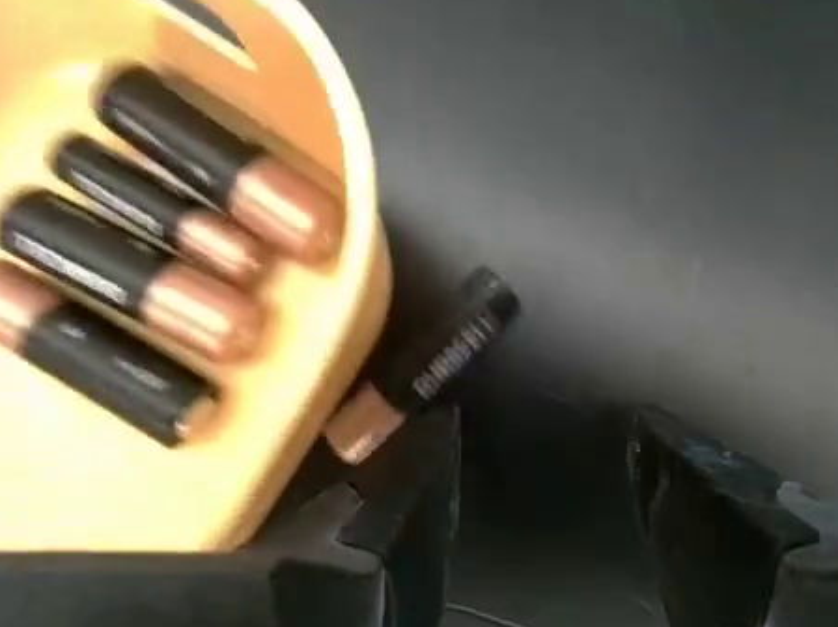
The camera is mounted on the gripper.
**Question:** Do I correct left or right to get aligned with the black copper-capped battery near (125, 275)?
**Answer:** From what I can see, left.

